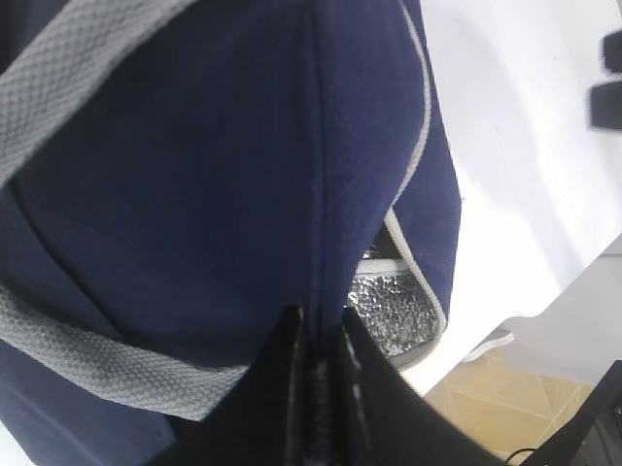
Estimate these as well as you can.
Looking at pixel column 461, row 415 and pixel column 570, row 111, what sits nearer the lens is pixel column 570, row 111.
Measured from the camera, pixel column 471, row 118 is 0.493 m away.
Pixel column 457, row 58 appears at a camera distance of 0.484 m.
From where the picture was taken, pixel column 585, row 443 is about 0.535 m away.
